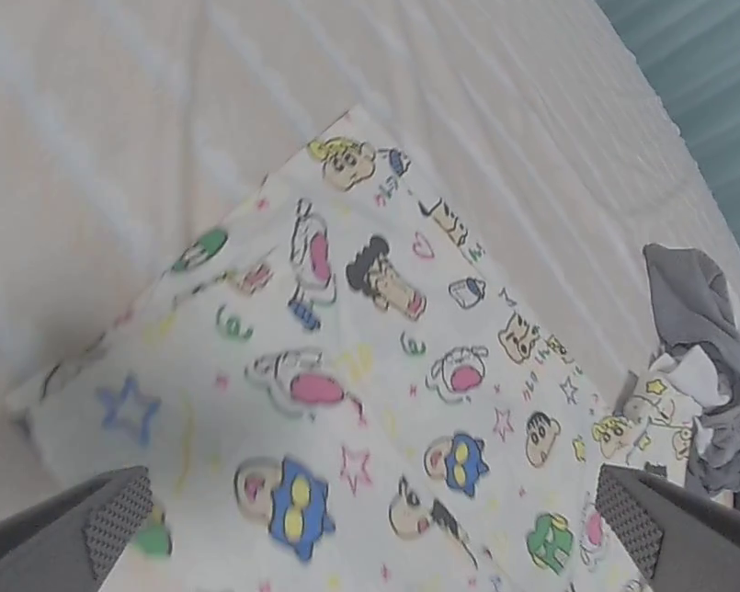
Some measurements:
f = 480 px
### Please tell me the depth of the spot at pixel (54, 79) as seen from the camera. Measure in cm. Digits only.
20.9

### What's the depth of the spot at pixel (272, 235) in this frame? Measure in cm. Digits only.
25.2

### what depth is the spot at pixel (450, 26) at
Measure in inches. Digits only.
18.8

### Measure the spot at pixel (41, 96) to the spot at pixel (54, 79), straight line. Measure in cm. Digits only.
1.3

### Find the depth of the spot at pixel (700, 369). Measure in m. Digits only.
0.524

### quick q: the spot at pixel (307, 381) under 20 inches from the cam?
Yes.

